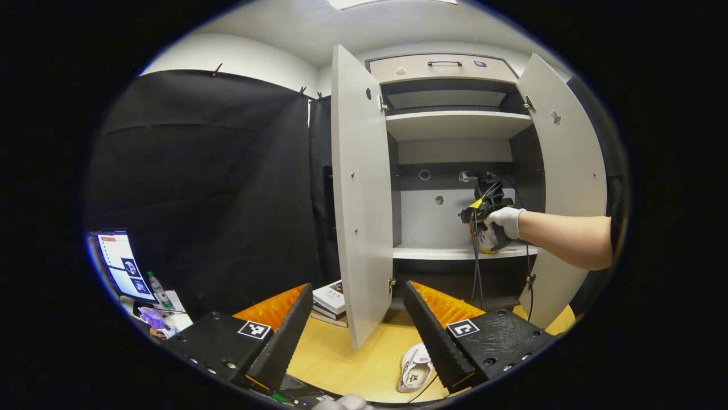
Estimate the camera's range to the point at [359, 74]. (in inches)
I'd estimate 11.8 in.
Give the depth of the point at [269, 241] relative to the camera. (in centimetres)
I'd say 81.8 cm.
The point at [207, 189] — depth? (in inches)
Looks like 22.3 in.
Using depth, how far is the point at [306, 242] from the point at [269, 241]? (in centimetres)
Roughly 24.1 cm.
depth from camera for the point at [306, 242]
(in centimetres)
I'd estimate 100.6 cm.
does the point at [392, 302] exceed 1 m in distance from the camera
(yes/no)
no
